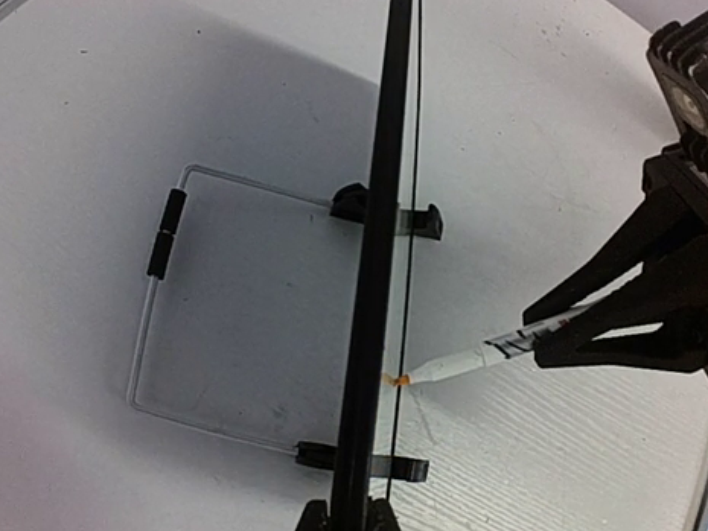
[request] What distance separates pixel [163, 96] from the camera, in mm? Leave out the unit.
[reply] 347
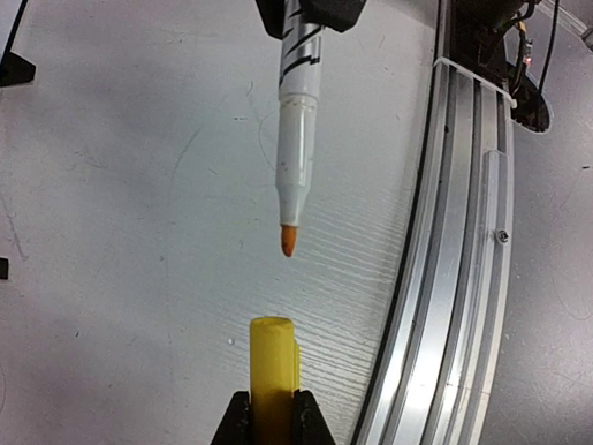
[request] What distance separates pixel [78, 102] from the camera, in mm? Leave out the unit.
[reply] 250
